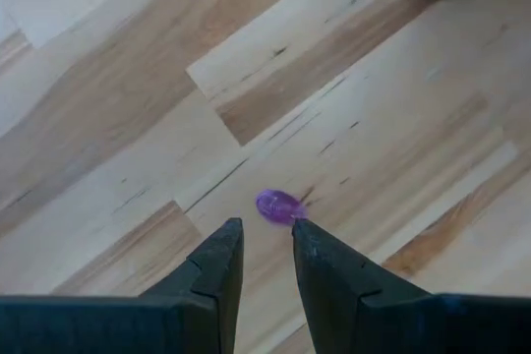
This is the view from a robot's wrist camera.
sideways offset the purple decoration vs gripper -> Right by 0.008 m
What forward distance along the tool axis separates the fingertips from the purple decoration? -> 0.041 m
